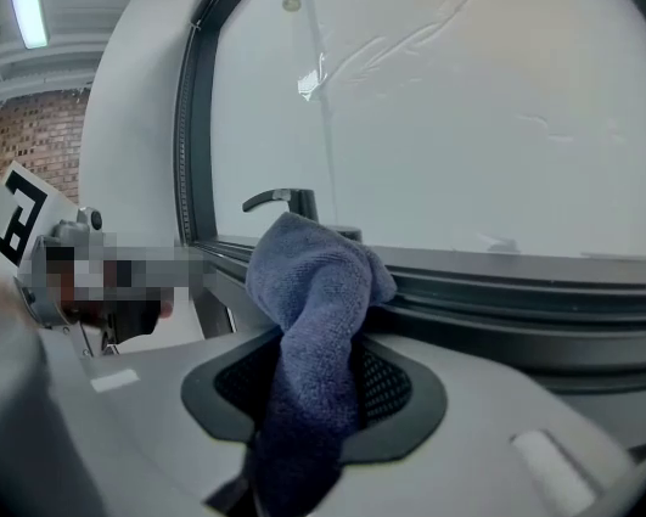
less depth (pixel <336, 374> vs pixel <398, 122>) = Pixel <336, 374>
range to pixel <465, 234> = 123 mm
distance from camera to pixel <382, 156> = 148 mm
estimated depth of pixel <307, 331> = 82 mm
